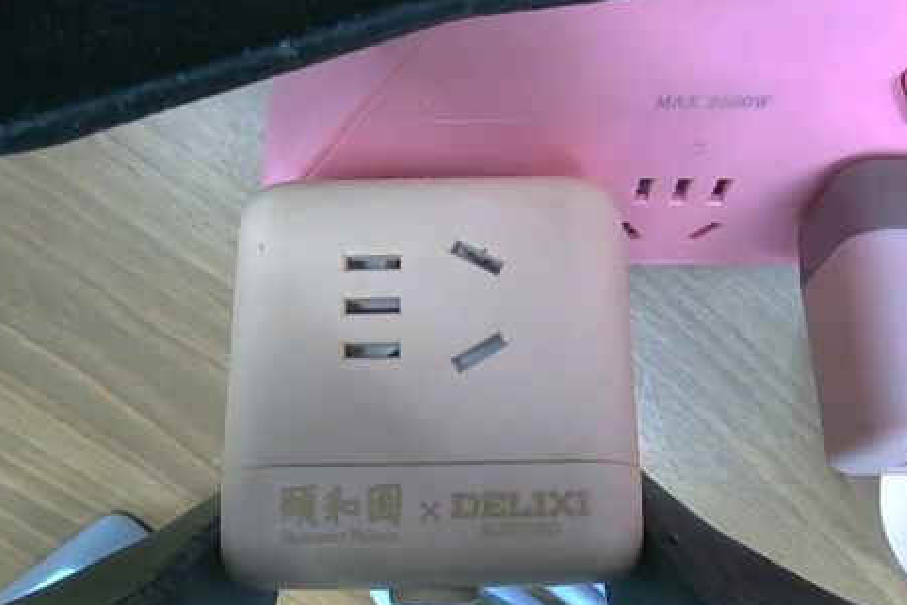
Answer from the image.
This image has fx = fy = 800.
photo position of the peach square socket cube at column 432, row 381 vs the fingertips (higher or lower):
higher
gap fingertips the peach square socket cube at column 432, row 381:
47 mm
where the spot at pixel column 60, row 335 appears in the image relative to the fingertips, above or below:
above
